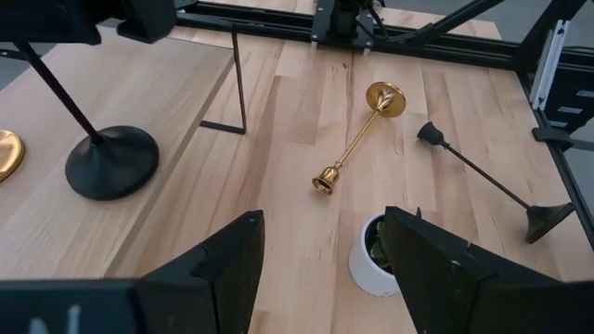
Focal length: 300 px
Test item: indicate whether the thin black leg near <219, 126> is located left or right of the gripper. It's left for the thin black leg near <219, 126>.
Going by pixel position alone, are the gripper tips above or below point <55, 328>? In the photo, the gripper tips are above point <55, 328>.
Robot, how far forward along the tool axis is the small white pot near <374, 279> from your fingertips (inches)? Approximately 6.2 in.
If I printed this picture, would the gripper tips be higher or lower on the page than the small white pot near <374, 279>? In the picture, the gripper tips appear higher than the small white pot near <374, 279>.
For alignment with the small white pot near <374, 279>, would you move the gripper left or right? Easy: right.
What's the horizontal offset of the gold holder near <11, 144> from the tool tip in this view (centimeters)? 24.9 cm to the left, more or less.
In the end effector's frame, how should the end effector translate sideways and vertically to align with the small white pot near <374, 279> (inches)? Shift 2.6 in to the right and 6.2 in down.
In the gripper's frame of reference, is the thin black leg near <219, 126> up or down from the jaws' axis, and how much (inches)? For the arm to point straight at the thin black leg near <219, 126>, its up/down shift in the gripper frame is 1.6 in down.
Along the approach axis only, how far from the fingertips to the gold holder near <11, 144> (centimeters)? 14.1 cm more.
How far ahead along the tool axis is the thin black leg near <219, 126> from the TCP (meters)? 0.367 m in the pointing direction.
